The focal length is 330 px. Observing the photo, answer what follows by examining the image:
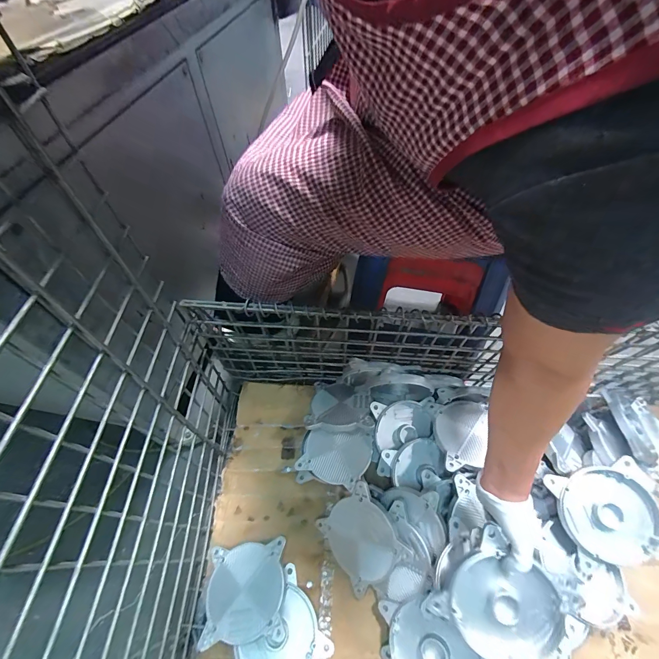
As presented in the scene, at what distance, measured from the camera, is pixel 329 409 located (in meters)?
0.708

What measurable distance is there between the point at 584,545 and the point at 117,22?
0.944 m

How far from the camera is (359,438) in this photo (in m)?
0.684

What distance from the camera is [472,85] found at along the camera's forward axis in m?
0.171

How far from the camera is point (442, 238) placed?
1.312ft

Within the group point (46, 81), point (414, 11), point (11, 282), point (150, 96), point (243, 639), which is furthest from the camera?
point (150, 96)

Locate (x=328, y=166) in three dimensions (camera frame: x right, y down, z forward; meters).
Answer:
(-0.001, -0.204, 0.406)

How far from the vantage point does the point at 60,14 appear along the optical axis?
0.335 m

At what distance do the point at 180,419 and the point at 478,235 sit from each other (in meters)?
0.532

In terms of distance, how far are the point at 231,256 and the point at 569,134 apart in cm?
49.2

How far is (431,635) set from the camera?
19.93 inches

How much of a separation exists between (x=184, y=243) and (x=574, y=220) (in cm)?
86.7

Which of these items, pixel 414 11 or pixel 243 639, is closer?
pixel 414 11

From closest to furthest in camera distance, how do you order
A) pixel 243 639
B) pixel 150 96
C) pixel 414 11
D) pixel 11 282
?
pixel 414 11
pixel 11 282
pixel 243 639
pixel 150 96

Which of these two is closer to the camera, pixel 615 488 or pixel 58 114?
pixel 58 114

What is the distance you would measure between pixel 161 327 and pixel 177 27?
0.432 m

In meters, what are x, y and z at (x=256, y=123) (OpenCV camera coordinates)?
(-0.233, -0.654, 1.035)

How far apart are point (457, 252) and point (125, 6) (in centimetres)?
47.8

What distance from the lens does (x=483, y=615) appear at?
1.435ft

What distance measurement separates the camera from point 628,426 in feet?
2.046

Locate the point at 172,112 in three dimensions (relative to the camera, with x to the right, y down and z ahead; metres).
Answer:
(-0.317, -0.438, 0.659)

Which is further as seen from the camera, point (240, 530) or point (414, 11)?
point (240, 530)

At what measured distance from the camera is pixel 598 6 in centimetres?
11.4
